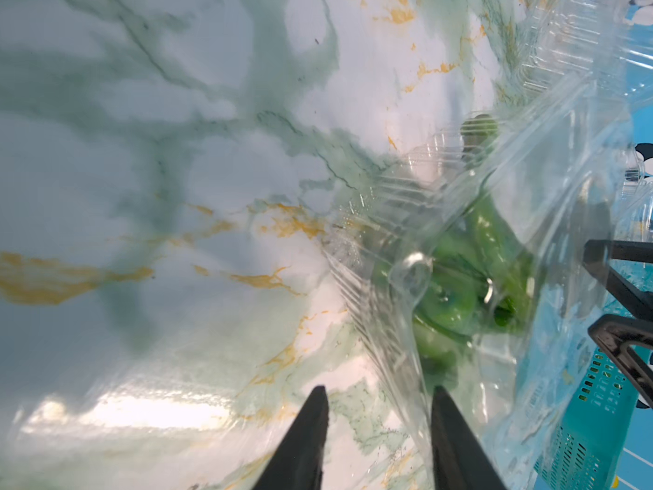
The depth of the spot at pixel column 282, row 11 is 100 millimetres.
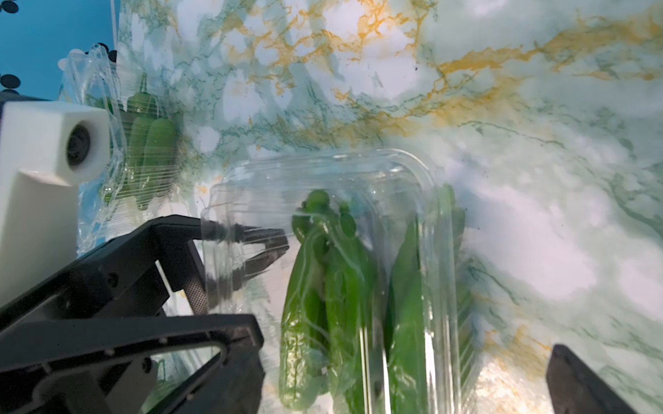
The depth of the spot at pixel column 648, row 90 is 95 millimetres.
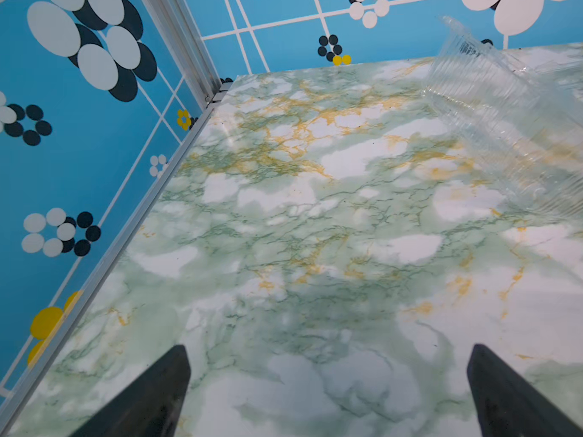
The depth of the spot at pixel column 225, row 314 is 236 millimetres.
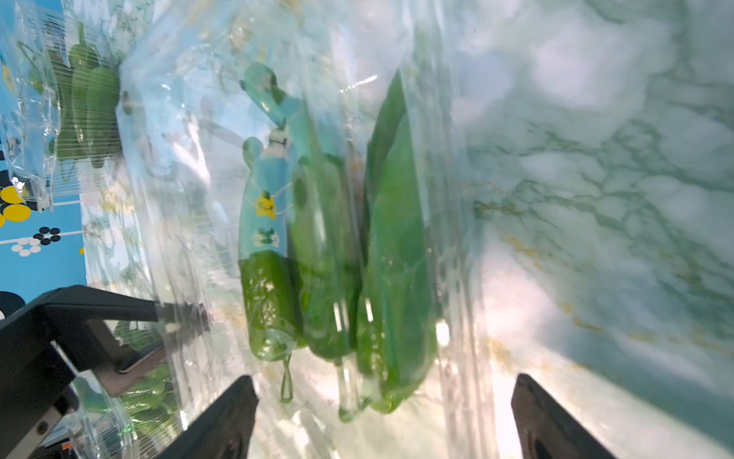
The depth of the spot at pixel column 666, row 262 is 82 millimetres.
